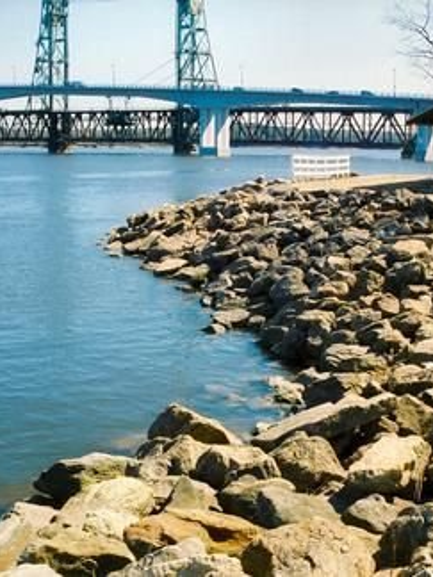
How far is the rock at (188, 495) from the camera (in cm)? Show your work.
Endpoints: (166, 503), (218, 503)
Real span ≈ 37.3 cm
Span in the image = 218 - 166 = 52 px
Focal length ≈ 1000 px
Depth = focal length × real span / span in the image = 1000 × 37.3 / 52 = 717.3 cm
